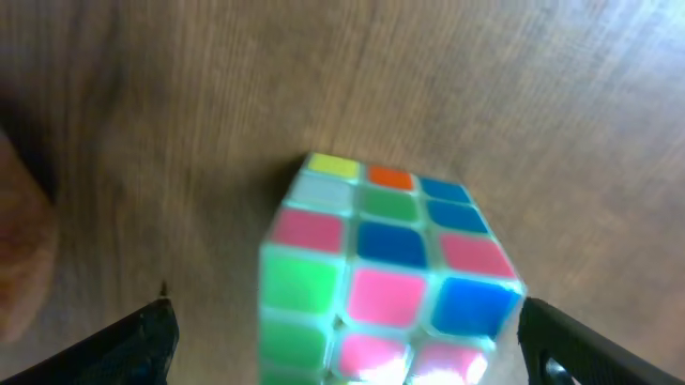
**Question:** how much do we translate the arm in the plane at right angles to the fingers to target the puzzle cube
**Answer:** 1.0cm right, 2.7cm up

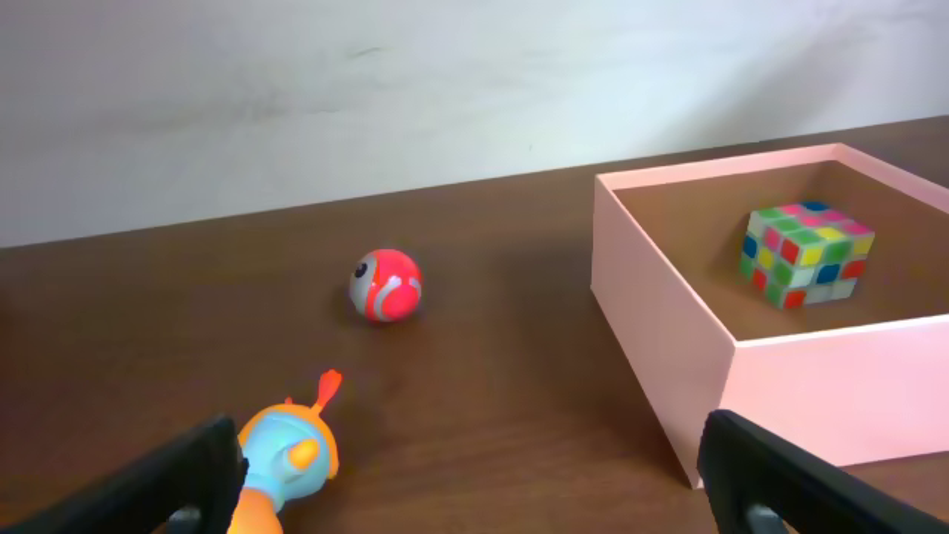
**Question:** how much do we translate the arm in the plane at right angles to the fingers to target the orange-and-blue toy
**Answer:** 9.5cm left, 12.2cm down

